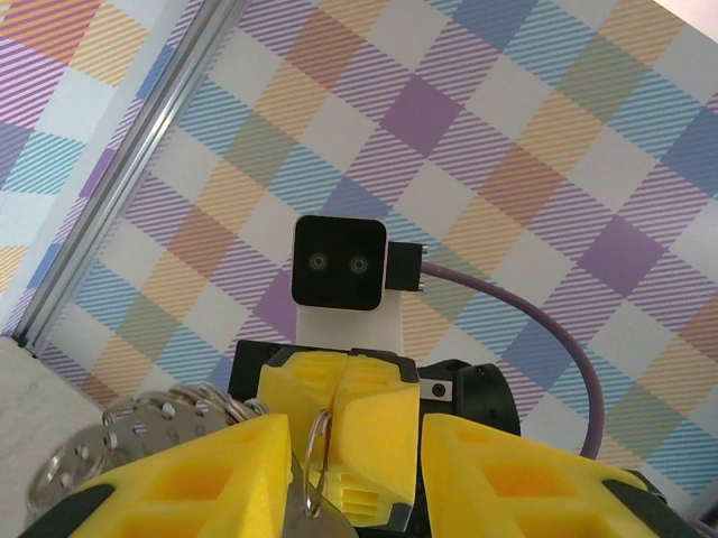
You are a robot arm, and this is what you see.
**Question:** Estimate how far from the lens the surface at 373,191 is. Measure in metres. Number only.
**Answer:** 0.660

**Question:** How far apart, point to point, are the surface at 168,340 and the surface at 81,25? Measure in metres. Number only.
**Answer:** 0.461

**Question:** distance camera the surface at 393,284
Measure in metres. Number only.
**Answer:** 0.203

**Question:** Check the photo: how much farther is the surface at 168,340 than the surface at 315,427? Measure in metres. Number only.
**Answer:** 0.625

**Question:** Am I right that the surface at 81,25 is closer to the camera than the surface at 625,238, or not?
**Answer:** yes

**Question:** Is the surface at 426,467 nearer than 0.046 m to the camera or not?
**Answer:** no

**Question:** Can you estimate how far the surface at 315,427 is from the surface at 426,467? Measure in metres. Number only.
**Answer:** 0.030

